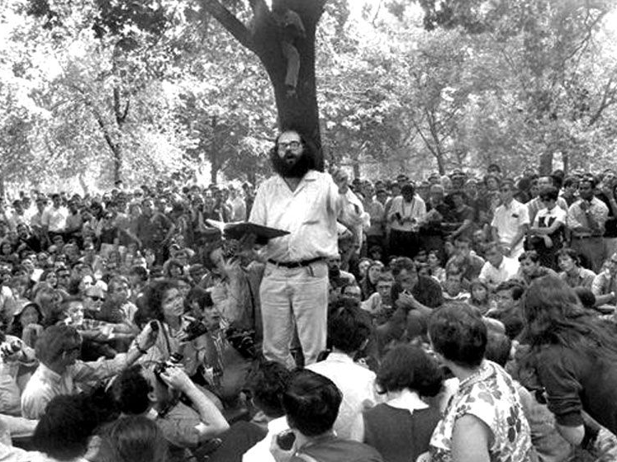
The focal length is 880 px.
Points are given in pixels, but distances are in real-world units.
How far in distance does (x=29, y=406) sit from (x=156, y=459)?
1829 millimetres

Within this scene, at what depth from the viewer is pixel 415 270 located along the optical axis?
874 cm

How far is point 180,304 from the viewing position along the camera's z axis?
20.5 ft

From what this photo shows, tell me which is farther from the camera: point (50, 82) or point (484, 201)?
point (50, 82)

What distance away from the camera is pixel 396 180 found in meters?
14.0

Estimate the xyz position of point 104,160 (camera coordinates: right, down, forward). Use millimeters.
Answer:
(-7343, -2543, 31795)

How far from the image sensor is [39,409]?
509 cm

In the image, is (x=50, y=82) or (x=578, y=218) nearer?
(x=578, y=218)

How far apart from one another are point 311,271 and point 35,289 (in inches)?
226

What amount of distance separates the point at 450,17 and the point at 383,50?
17.3 meters

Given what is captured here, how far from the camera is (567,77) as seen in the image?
46.8 ft

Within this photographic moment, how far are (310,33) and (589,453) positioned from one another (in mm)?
6906

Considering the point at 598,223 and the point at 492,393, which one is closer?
the point at 492,393

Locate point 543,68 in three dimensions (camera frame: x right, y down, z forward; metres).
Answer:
(3.26, -2.25, 12.06)

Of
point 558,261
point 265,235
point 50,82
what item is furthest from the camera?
point 50,82

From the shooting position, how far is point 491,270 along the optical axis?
10059 millimetres

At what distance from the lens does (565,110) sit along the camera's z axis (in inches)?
553

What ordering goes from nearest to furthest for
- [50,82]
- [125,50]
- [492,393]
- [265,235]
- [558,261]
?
[492,393] → [265,235] → [558,261] → [125,50] → [50,82]

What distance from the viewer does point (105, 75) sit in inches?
643

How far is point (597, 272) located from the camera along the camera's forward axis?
35.4 ft

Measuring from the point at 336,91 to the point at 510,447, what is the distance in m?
27.2

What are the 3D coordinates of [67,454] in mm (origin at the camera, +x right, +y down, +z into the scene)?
(-1052, 975, 3857)

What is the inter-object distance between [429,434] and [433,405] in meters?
0.29
